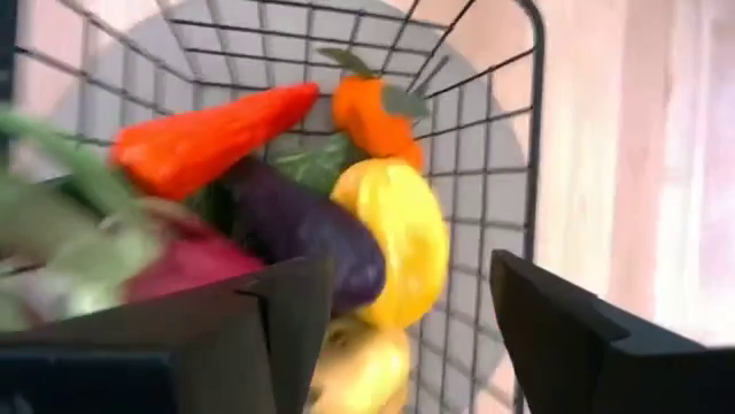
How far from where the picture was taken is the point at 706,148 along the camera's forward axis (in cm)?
33.6

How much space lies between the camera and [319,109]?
0.905 ft

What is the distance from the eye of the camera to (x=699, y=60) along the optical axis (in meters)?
0.33

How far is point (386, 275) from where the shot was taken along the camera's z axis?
0.645 ft

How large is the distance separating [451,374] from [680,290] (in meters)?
0.23

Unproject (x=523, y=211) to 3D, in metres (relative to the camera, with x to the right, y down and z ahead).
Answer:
(0.129, 0.002, 0.307)

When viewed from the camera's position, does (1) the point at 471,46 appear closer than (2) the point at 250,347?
No

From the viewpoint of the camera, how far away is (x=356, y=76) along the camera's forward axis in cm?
25.1

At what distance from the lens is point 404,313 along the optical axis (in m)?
0.21

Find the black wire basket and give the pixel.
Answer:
[534, 69]

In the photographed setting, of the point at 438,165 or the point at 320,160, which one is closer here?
the point at 320,160

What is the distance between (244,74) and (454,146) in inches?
6.56

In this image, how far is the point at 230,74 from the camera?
266mm

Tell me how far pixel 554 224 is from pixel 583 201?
0.03m

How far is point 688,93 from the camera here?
0.33 m

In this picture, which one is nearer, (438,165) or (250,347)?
(250,347)

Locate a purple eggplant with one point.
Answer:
(300, 224)

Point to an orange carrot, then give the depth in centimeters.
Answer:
(213, 137), 19.3 centimeters

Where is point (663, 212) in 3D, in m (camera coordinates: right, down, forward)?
(0.265, 0.003, 0.330)

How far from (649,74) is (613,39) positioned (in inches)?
1.78
